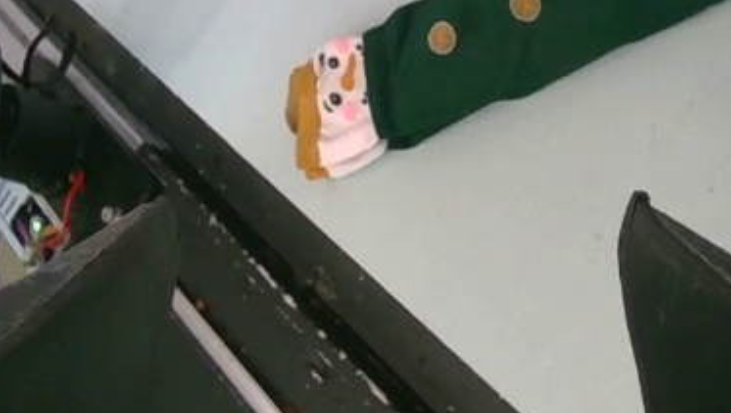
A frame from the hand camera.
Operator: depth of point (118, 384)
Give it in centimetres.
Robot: About 12.1 centimetres.
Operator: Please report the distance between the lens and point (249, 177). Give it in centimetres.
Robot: About 52.7 centimetres.
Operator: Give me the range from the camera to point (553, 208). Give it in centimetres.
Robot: About 40.6 centimetres.
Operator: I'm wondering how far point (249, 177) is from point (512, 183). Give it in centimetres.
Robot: About 17.9 centimetres.
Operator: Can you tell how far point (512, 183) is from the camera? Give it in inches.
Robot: About 16.6 inches.
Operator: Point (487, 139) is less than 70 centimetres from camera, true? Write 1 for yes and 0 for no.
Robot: 1
